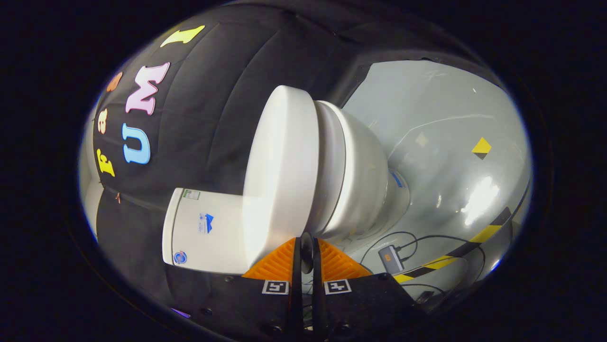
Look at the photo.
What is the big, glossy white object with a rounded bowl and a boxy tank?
It is a toilet.
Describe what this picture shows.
A fisheye view shows a gripper with orange fingers in front of a white toilet, with a black curtain bearing colorful letters behind it and a shiny grey floor with yellow and black tape.
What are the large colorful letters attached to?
The colorful letters are on the black fabric.
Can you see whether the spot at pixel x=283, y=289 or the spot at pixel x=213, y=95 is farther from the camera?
the spot at pixel x=213, y=95
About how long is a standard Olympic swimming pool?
50 metres
